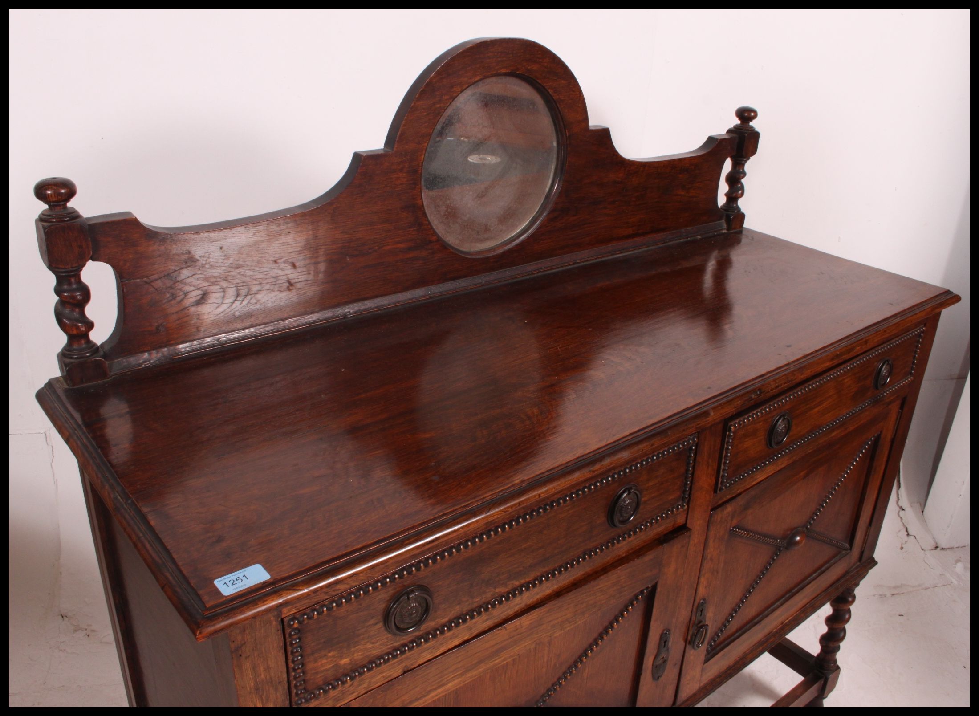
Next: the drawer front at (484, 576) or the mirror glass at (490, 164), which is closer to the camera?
the drawer front
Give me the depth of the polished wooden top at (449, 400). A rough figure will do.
approximately 5 ft
